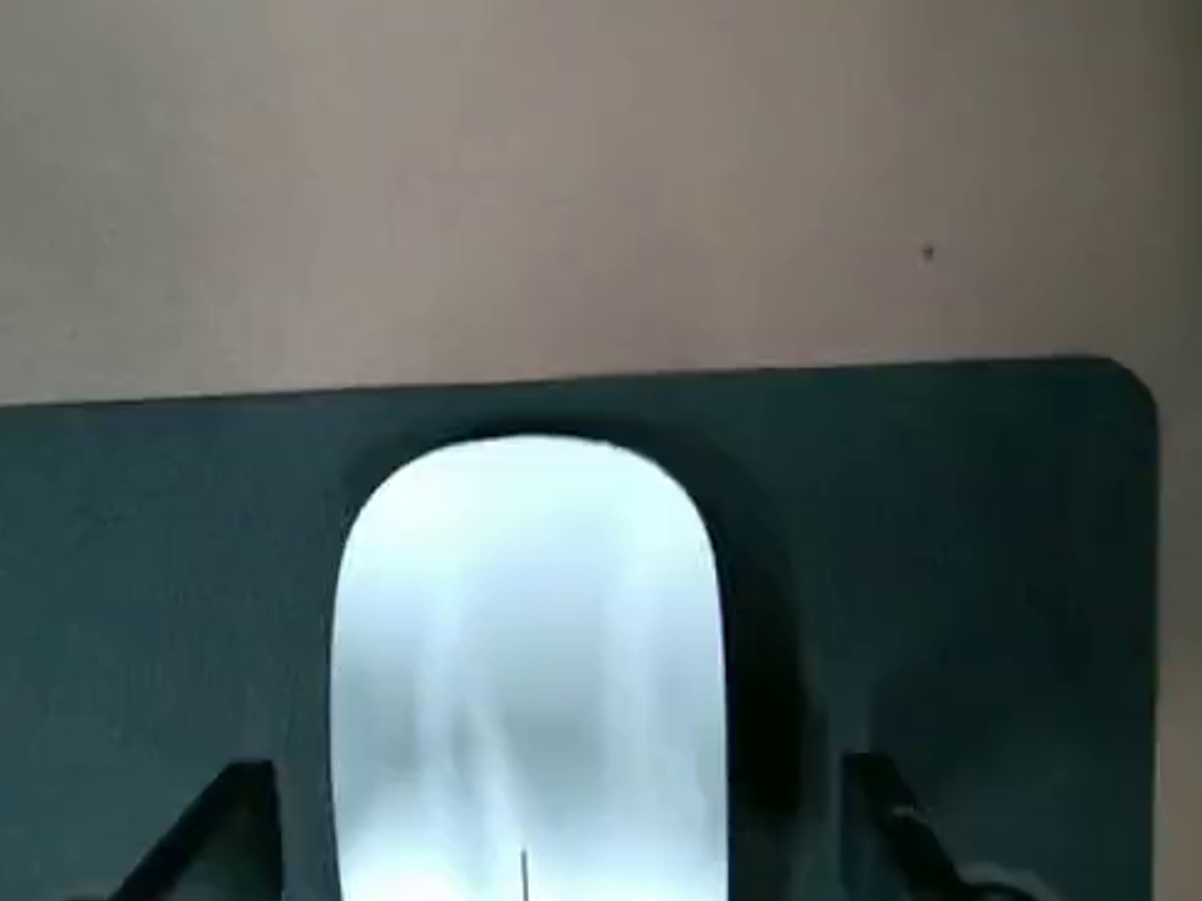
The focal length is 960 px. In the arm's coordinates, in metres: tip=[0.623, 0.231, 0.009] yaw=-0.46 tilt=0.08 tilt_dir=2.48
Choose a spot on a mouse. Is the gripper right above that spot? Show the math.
Mouse: at (526, 675)
Spot straight below the gripper: (567, 766)
Gap right in the picture ≈ -0.004 m
Gap up in the picture ≈ 0.021 m
Picture right, in the arm's axes = (cos(yaw), sin(yaw)) = (cos(-0.46), sin(-0.46)) = (0.896, -0.444)
Picture up, in the arm's axes = (-sin(yaw), cos(yaw)) = (0.444, 0.896)
Move = gap right × picture right + gap up × picture up = -0.004 × (0.896, -0.444) + 0.021 × (0.444, 0.896) = (0.006, 0.021) m
Goal = tip + move = (0.623, 0.231) + (0.006, 0.021) = (0.629, 0.252) m
Distance to move = √(0.006² + 0.021²) = 0.022 m
Lined up (within 0.02 m)? 0.022 ≥ 0.02, so no
